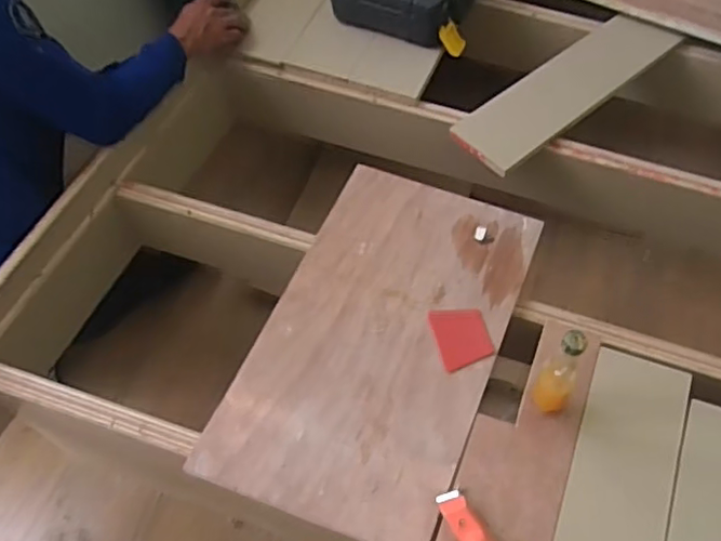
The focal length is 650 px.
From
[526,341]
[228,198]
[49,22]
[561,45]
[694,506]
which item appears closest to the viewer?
[694,506]

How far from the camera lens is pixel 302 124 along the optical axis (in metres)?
1.53

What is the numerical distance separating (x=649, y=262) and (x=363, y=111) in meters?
0.82

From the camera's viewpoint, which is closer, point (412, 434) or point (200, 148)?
point (412, 434)

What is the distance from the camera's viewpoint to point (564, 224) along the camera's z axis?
5.405ft

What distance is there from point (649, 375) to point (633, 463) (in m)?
0.14

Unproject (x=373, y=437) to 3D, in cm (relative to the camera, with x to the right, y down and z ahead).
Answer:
(2.1, 24.9, 93.6)

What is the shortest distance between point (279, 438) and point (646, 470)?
540mm

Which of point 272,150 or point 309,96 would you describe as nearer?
point 309,96

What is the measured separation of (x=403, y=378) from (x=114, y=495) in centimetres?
71.9

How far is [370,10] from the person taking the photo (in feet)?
4.69

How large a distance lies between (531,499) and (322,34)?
1082 mm

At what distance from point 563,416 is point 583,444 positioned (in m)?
0.05

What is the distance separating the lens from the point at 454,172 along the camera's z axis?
1.40 m

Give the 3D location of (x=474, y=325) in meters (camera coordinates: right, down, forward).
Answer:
(0.188, 0.092, 1.042)

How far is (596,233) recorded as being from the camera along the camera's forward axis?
1.64 m

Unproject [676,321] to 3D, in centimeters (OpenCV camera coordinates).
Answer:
(76.8, 12.6, 150.0)

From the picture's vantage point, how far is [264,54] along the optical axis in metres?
1.47

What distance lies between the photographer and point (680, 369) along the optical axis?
97.1 centimetres

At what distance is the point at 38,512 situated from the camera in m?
1.31

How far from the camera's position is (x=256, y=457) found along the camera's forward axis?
924 millimetres

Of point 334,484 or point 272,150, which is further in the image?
point 272,150

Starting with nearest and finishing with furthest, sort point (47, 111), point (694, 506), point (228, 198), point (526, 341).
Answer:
point (694, 506) → point (526, 341) → point (47, 111) → point (228, 198)
